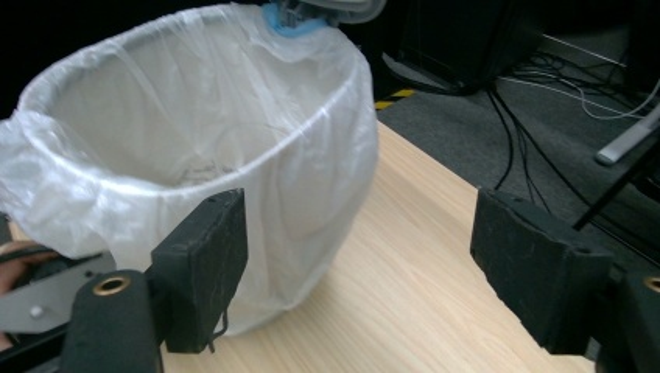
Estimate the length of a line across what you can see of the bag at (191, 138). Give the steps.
Physical size: about 23.7 cm
Edges: (46, 70), (353, 214)
Size in pixels = sqrt((353 - 46)^2 + (214 - 70)^2) = 339 px
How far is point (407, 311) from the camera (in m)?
0.368
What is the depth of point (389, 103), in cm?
167.4
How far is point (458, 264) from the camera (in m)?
0.406
